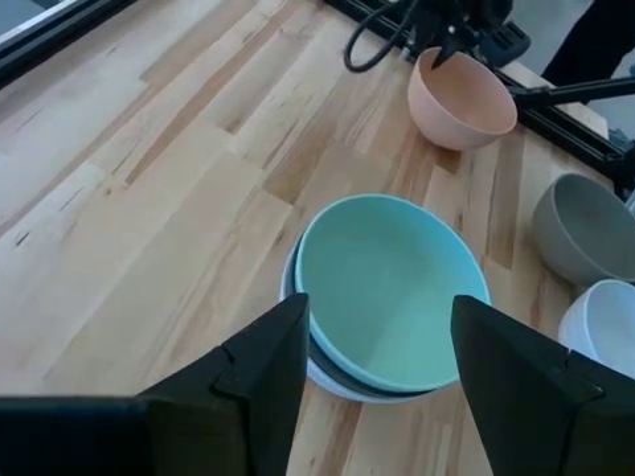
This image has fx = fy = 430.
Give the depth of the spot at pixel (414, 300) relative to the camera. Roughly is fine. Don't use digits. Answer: Thirty-five centimetres
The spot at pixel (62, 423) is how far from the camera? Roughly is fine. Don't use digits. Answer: Four centimetres
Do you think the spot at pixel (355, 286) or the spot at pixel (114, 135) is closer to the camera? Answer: The spot at pixel (355, 286)
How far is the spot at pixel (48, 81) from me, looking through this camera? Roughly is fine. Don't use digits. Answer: Forty-two centimetres
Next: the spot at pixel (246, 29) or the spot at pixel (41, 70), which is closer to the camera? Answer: The spot at pixel (41, 70)
